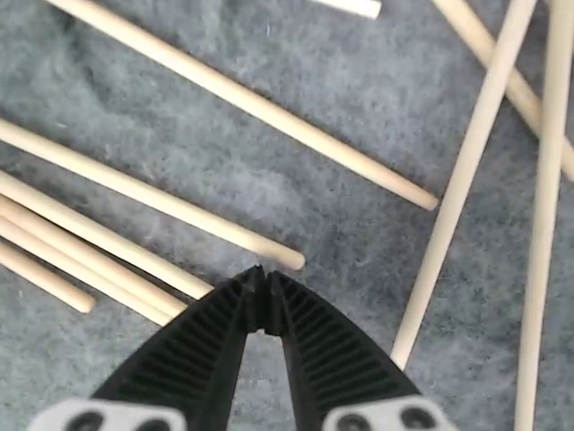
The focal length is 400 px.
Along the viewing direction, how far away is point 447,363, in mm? Roughly 143 mm.
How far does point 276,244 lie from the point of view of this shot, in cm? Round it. Roughly 13 cm.
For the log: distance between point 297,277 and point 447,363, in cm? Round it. Roughly 6 cm.
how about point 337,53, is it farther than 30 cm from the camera No.
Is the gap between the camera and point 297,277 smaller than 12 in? Yes.
